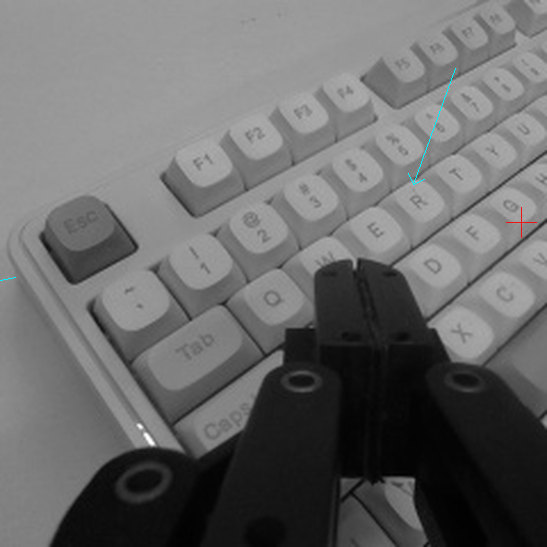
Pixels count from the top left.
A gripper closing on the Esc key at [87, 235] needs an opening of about 0.020 meters.
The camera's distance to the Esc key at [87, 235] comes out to 0.128 meters.
